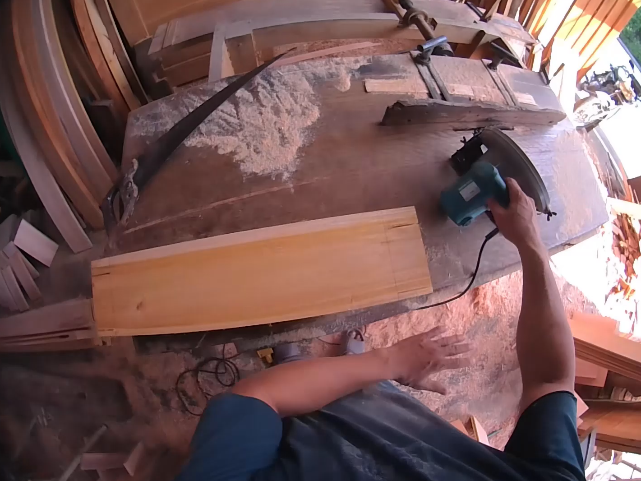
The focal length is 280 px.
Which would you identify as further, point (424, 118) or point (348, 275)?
point (424, 118)

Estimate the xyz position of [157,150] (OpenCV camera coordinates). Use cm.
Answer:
(-43.7, -23.4, 61.4)

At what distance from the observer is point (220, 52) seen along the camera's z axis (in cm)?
75.9

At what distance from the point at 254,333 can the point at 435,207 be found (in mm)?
475

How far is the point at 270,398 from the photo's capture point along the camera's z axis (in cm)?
31.6

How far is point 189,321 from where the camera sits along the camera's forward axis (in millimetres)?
500

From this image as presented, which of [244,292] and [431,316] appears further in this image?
[431,316]

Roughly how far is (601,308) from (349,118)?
2695 millimetres

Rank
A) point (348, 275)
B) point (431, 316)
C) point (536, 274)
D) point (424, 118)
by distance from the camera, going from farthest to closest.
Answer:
1. point (431, 316)
2. point (424, 118)
3. point (348, 275)
4. point (536, 274)

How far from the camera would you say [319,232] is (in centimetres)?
51.3

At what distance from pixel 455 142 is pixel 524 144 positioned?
27.9 cm

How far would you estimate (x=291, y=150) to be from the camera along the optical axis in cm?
61.2

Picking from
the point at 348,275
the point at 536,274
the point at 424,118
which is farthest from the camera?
the point at 424,118

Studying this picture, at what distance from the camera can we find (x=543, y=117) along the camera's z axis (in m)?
0.600

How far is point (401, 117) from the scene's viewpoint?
60.1 centimetres

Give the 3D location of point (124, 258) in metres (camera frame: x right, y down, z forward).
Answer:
(-0.450, 0.039, 0.516)

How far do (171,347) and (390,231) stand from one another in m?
0.541

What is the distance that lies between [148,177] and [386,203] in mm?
595

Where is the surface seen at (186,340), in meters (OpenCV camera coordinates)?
(-0.293, 0.211, 0.520)

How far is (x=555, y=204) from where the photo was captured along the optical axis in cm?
60.5

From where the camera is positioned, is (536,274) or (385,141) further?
(385,141)

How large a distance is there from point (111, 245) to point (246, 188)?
14.39 inches

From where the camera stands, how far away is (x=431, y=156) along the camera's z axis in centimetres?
61.6
